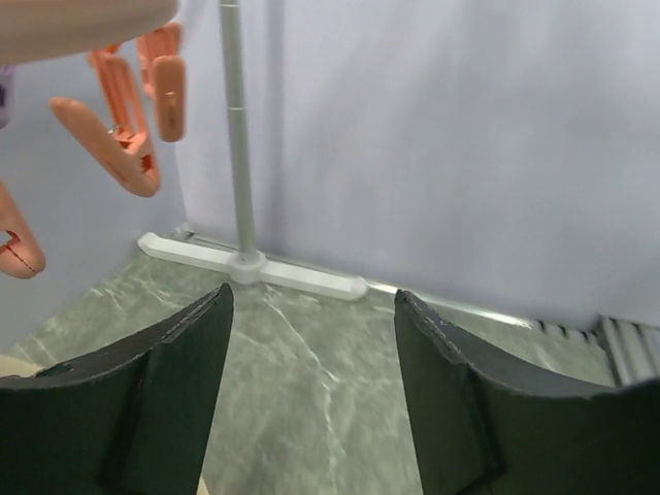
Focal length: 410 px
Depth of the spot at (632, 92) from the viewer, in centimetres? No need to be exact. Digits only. 44
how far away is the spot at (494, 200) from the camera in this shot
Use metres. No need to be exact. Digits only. 0.56
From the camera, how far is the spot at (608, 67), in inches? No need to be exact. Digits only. 17
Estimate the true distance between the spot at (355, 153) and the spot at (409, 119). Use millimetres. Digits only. 92
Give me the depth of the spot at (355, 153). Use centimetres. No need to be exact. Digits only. 59
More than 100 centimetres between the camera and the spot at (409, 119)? no
